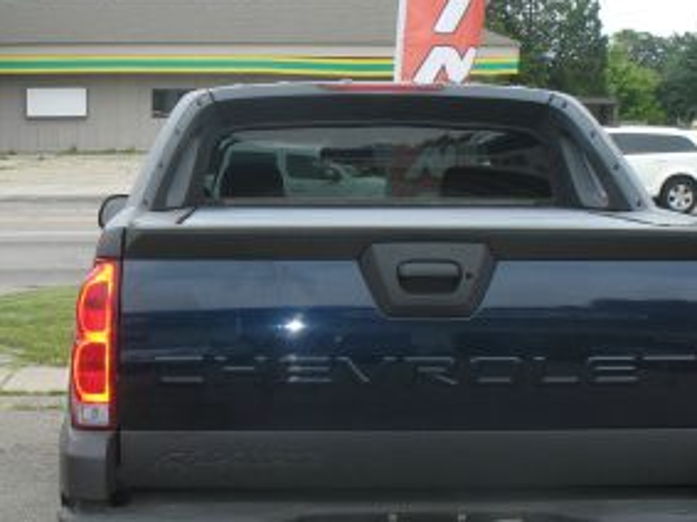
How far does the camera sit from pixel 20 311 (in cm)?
1259

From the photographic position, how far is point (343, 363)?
384cm

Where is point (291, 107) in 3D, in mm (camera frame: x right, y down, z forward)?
(-200, -544, 5499)

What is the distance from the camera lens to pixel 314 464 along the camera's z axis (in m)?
3.85

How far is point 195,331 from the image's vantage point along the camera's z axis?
151 inches

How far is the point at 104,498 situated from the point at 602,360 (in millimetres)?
1293

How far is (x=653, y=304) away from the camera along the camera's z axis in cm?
389

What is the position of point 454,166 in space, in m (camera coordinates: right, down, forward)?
(0.39, -0.34, 5.65)

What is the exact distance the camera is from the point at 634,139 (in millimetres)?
27765

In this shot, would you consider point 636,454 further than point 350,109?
No

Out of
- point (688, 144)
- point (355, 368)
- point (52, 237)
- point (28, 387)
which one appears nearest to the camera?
point (355, 368)

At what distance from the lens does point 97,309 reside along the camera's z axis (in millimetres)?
3865

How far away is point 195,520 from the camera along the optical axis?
3820 mm

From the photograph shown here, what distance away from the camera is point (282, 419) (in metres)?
3.84

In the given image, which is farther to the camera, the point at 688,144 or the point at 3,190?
the point at 3,190

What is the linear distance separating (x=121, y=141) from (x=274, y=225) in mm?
54685

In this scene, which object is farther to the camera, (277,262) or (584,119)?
(584,119)

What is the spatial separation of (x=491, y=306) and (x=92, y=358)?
1.00m

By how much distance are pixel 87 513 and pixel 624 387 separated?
139cm

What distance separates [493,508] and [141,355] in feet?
3.14

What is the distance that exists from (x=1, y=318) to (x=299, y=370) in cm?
879

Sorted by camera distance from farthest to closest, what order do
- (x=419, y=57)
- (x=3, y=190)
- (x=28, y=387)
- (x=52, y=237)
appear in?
(x=3, y=190) → (x=52, y=237) → (x=419, y=57) → (x=28, y=387)

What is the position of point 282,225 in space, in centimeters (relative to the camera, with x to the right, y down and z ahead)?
(-17, -9, 397)
